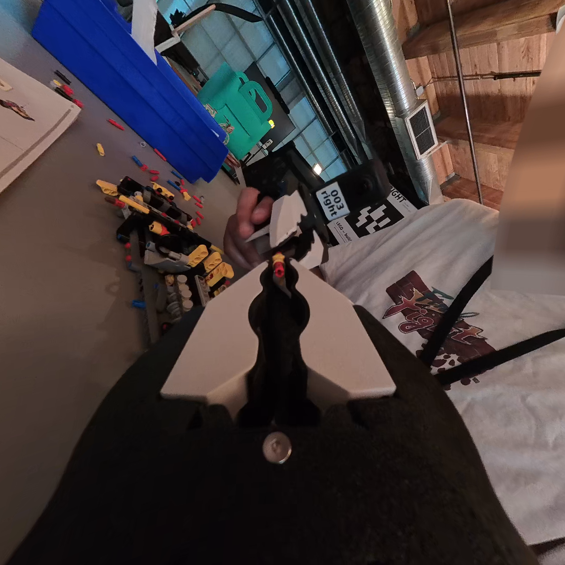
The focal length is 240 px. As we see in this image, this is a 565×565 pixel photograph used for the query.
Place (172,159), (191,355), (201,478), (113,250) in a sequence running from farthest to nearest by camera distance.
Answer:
(172,159)
(113,250)
(191,355)
(201,478)

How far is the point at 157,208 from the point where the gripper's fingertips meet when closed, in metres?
0.204

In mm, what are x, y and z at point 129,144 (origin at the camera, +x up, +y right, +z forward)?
(211, -234, 361)

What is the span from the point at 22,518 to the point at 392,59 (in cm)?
427.3

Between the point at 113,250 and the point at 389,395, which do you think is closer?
the point at 389,395

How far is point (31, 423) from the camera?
0.108 m

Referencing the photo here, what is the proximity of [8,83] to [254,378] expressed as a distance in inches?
14.60

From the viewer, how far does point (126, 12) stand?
4334 millimetres

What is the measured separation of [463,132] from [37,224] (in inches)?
187.80

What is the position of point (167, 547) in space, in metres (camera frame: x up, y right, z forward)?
(-0.042, -0.018, 0.038)

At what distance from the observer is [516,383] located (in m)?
0.230

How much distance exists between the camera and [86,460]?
51 millimetres

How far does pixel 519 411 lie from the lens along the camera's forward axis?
219 millimetres

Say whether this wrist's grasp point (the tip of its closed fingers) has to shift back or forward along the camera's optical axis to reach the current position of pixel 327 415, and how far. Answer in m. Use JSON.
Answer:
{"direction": "back", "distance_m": 0.094}

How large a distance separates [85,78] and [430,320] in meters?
0.603

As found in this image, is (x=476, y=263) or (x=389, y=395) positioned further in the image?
(x=476, y=263)

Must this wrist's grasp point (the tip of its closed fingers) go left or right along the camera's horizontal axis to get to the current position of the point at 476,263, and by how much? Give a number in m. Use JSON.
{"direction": "right", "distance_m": 0.257}

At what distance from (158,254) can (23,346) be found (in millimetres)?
119

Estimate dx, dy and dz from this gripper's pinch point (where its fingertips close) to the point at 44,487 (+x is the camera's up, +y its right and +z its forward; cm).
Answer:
(-10.1, -10.0, -5.3)

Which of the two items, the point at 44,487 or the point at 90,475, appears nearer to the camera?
the point at 90,475

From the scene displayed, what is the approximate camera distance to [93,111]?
334mm

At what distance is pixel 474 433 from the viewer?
224 mm

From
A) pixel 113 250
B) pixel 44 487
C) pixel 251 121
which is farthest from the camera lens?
pixel 251 121

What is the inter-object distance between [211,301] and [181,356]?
2.8 centimetres

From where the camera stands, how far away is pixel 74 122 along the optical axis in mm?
280

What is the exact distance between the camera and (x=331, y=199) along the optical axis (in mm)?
284

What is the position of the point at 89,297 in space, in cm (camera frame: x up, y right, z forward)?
(-1.0, -13.5, 16.6)
